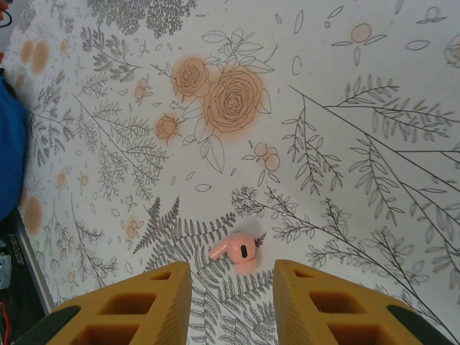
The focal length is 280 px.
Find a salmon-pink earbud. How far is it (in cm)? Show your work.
Location: (236, 251)
Edges: (221, 241), (256, 260)
Size in pixels = √((256 - 221)² + (260 - 241)²) = 40 px
Actual size ≈ 2.3 cm
Depth = focal length × actual size / size in pixels = 280 × 2.3 / 40 = 16.1 cm
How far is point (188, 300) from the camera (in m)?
0.089
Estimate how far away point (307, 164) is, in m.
0.147
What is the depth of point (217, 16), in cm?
18.8
